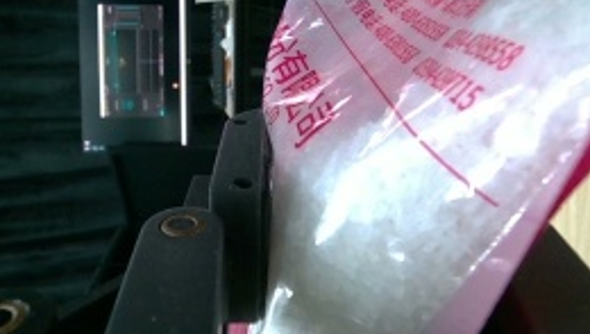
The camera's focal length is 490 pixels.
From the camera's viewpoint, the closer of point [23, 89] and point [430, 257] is point [430, 257].
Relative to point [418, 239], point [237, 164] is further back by 2.8 centimeters.
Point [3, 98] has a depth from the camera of 198.3 centimeters.
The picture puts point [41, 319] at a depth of 5.9 centimeters.
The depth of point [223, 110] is 166.8 centimeters.
